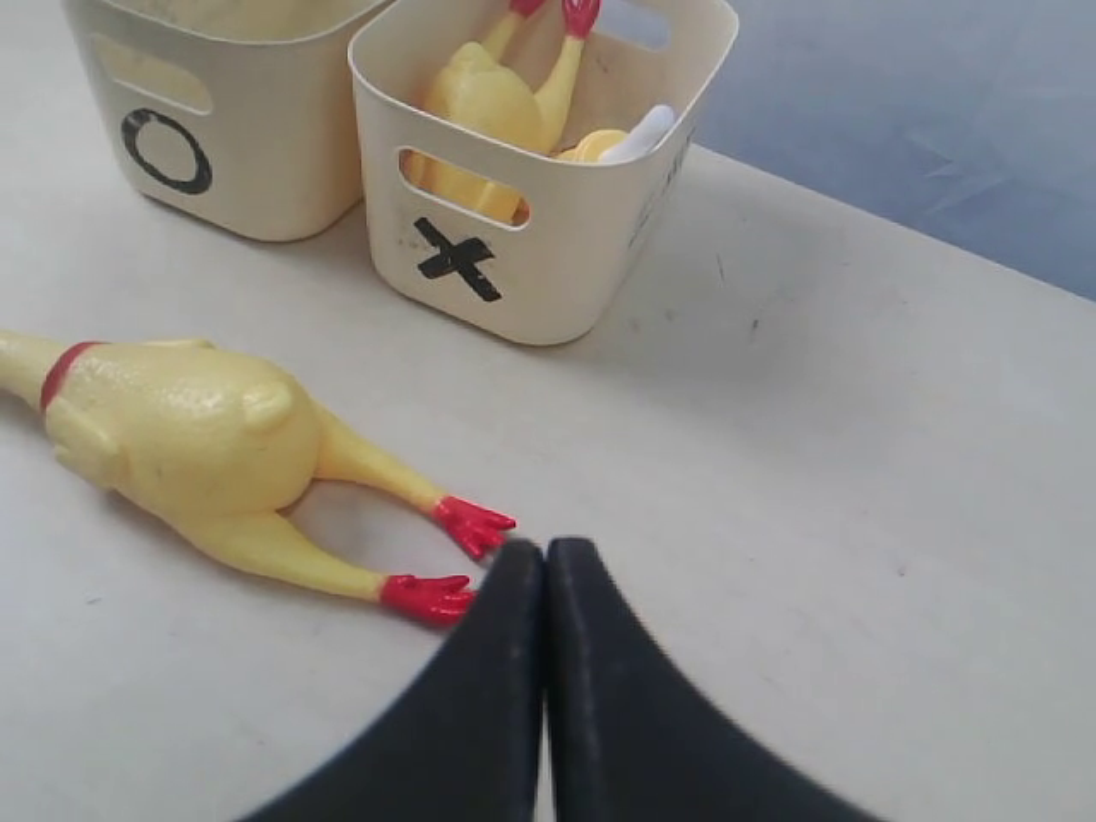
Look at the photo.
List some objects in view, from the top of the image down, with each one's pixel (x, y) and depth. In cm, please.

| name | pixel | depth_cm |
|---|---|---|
| yellow rubber chicken | [473, 91] | 49.4 |
| beige plastic bin | [233, 115] | 47.4 |
| beige plastic bin | [548, 279] | 46.8 |
| yellow rubber chicken | [213, 442] | 36.7 |

